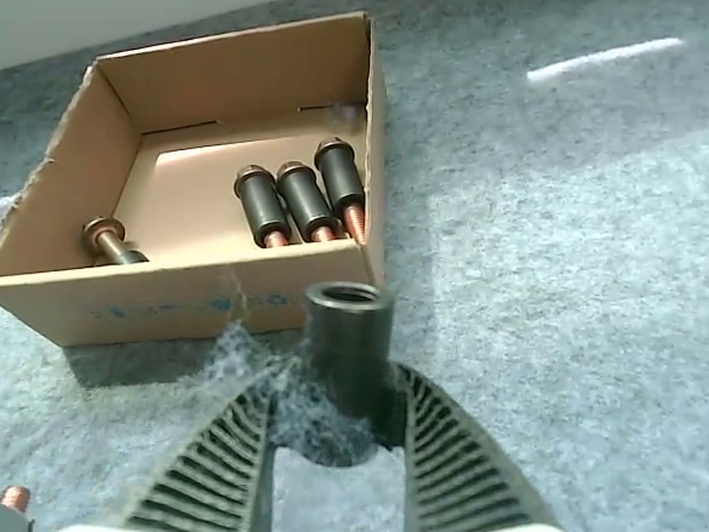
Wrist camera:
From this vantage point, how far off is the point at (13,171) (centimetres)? 35.2
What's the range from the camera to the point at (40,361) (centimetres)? 25.4
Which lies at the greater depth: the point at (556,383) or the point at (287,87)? point at (287,87)
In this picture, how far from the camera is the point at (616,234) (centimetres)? 23.0
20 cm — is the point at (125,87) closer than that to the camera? no
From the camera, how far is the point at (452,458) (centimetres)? 9.4
